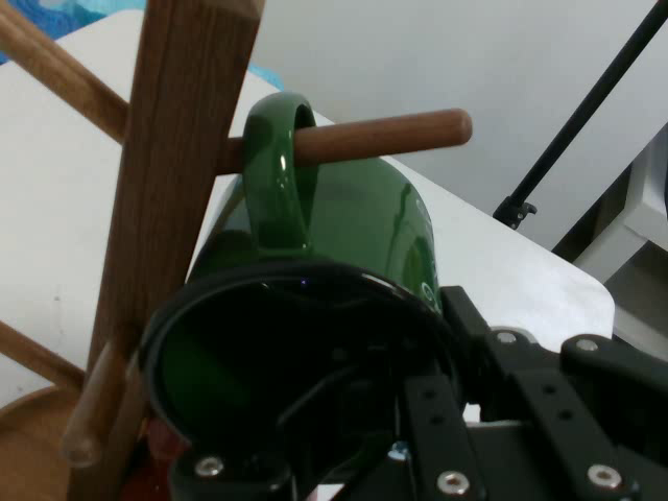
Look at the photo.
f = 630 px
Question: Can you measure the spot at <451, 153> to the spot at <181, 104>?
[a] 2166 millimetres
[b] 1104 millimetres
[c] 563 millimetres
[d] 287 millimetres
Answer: [b]

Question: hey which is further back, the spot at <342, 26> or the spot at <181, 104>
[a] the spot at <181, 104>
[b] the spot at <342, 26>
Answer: [b]

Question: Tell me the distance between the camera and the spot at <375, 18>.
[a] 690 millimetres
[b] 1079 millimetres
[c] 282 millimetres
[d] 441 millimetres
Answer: [b]

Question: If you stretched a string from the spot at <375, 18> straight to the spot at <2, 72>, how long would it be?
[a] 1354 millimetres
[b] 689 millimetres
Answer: [b]

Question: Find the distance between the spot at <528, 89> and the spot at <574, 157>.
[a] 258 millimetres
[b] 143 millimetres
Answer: [b]

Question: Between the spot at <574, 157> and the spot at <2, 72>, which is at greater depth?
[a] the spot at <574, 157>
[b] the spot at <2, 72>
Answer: [a]

